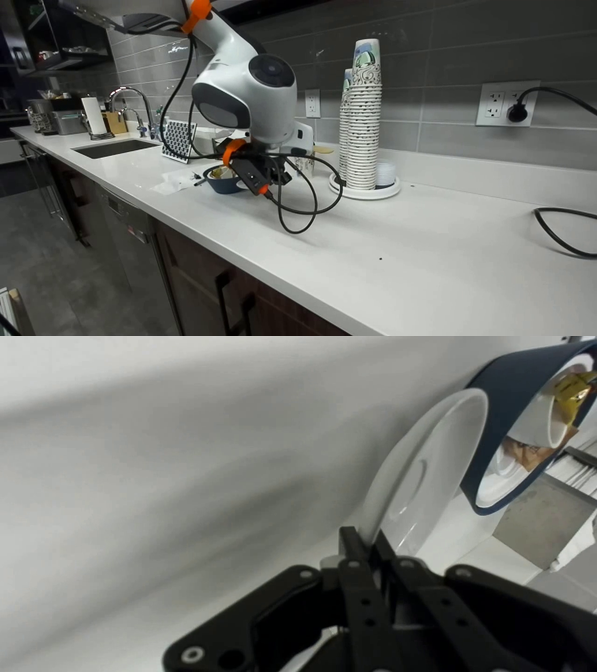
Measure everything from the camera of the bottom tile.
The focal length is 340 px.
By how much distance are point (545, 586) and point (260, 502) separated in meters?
0.658

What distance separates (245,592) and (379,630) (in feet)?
0.788

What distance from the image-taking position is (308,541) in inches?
12.70

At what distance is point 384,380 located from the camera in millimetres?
252

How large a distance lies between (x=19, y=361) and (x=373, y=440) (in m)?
0.230

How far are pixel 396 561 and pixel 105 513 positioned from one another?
156mm

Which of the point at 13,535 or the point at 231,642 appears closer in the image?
the point at 231,642

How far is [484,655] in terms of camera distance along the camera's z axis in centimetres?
7.5

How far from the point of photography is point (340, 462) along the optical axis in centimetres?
28.0

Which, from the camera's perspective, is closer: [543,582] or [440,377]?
[440,377]

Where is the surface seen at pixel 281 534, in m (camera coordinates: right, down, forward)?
(-0.016, 0.024, 0.290)

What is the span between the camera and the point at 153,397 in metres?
0.168

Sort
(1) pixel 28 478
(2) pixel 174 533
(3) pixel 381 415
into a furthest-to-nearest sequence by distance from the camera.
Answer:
(3) pixel 381 415
(2) pixel 174 533
(1) pixel 28 478

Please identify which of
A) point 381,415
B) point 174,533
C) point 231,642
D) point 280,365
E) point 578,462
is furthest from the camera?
point 578,462

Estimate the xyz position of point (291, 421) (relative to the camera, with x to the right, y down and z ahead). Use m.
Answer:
(-0.006, -0.055, 0.226)

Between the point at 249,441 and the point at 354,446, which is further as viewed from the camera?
the point at 354,446

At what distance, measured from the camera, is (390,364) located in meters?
0.247

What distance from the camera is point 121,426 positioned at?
167 millimetres

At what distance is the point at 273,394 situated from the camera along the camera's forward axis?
0.205 m

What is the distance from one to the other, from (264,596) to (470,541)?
0.632 meters

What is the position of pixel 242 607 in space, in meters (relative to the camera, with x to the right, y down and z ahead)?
(-0.017, 0.030, 0.102)

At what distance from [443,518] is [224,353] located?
0.410 meters

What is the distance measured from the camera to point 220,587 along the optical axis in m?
0.285
